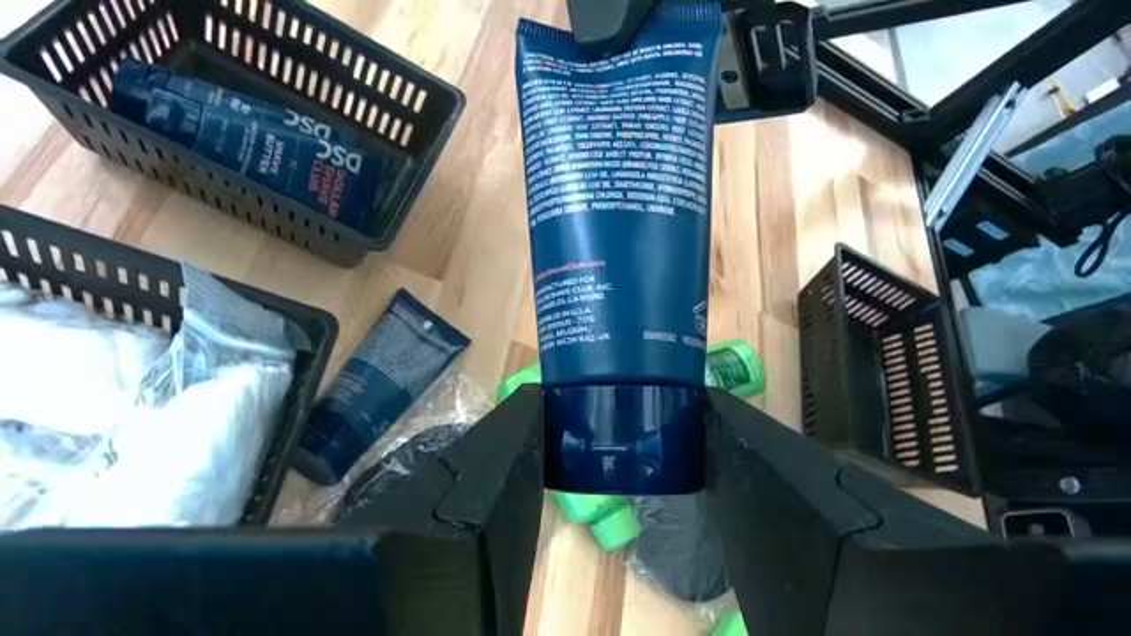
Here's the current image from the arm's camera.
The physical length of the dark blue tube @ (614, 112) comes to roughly 8 cm.
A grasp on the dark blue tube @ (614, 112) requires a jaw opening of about 3 cm.
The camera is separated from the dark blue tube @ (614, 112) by 11 cm.
